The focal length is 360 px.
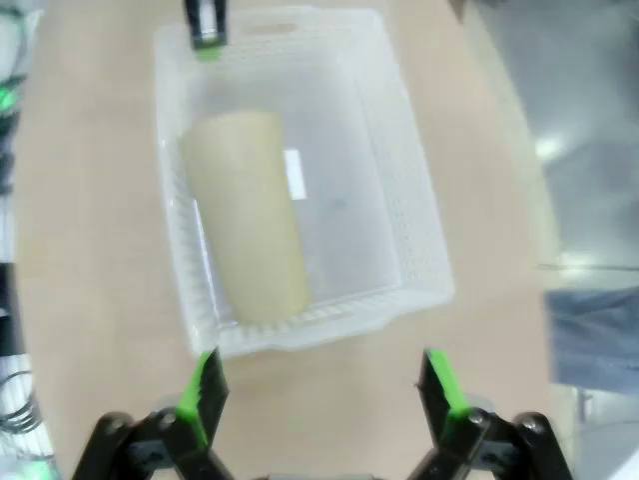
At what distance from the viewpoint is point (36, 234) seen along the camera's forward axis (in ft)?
0.956

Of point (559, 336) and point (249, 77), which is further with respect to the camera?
point (559, 336)

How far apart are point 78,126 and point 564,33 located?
2667mm

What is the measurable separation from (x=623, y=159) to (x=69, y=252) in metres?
2.595

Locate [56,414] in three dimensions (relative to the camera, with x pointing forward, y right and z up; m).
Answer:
(0.272, -0.272, -0.165)

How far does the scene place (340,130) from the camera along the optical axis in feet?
1.199

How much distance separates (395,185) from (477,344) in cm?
19.7

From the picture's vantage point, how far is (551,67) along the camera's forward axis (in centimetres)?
158.9

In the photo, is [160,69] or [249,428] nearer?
[160,69]

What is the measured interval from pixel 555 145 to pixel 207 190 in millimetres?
1842

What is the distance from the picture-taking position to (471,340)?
1.204ft

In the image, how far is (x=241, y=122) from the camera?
0.248 m

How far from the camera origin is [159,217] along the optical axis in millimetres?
321

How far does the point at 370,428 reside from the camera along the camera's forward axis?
0.334 m

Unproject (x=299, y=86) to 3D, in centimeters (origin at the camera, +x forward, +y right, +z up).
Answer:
(36.2, -2.5, 17.9)

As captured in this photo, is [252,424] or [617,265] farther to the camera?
[617,265]

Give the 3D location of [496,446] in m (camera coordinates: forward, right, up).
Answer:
(0.081, 0.048, -0.053)

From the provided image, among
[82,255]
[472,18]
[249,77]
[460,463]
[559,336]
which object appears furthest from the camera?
[472,18]

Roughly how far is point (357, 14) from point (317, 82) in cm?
9.3

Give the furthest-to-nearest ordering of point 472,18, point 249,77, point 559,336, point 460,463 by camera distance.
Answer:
1. point 472,18
2. point 559,336
3. point 249,77
4. point 460,463

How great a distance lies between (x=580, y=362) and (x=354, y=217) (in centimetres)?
70.8

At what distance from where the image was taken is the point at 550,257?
4.591ft

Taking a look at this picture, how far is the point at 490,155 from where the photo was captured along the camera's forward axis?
1.309 ft
